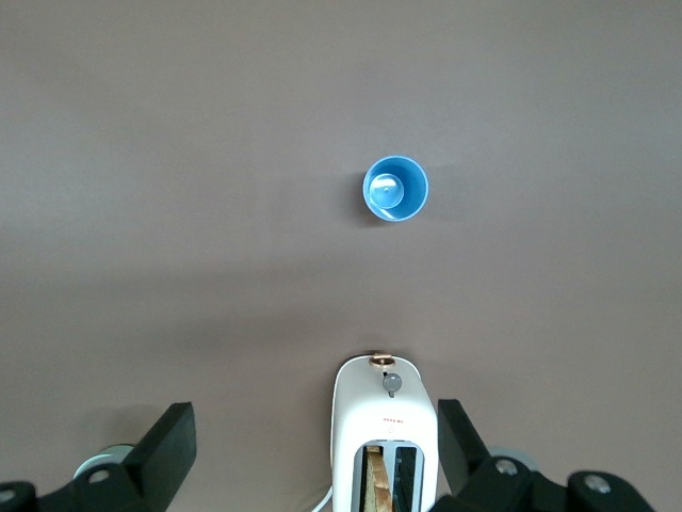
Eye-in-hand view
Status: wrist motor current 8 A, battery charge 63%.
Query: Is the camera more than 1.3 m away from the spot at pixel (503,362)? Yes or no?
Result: no
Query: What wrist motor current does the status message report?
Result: The reported wrist motor current is 8 A.
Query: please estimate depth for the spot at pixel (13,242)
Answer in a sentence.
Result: The spot at pixel (13,242) is at a depth of 0.640 m.
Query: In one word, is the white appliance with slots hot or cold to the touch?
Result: Unknown
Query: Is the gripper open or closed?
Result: The gripper is open, with its two black fingers spread wide apart.
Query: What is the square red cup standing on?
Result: The cup is actually round and blue, and it stands on a plain greyish surface.
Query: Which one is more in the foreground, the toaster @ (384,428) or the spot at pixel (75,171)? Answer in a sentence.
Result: Looking at the toaster @ (384,428) and the spot at pixel (75,171), what sits nearer the lens is the toaster @ (384,428).
